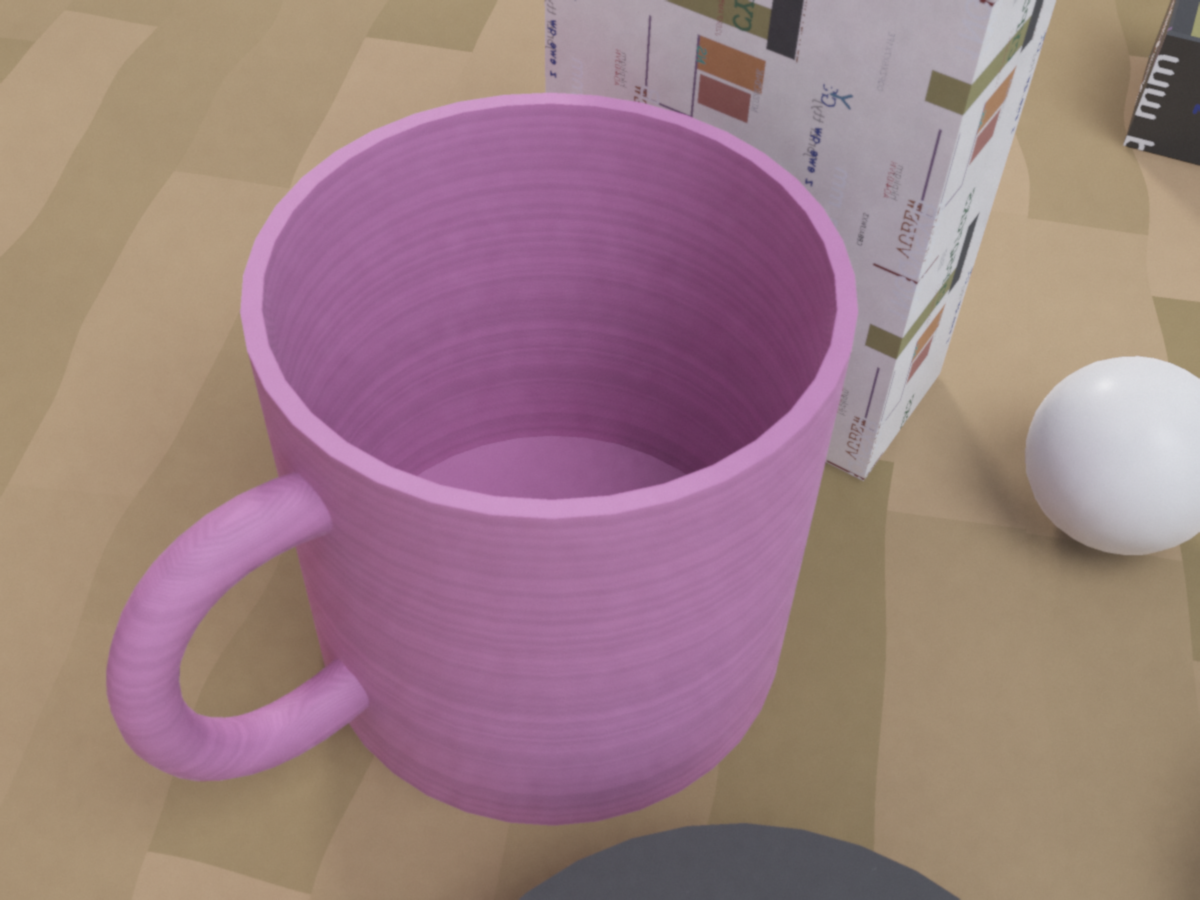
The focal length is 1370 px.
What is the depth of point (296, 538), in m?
0.192
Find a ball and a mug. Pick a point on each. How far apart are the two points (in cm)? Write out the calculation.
Ball: pixel (1120, 455), depth ≈ 25.8 cm
Mug: pixel (530, 376), depth ≈ 28.2 cm
Difference in the image plane ≈ 11.3 cm
Depth difference = 28.2 − 25.8 = 2.4 cm
Distance = √(difference in the image plane² + depth difference²) = √(11.3² + 2.4²) = 11.6 cm
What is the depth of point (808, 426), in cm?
18.8
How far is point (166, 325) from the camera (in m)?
0.321
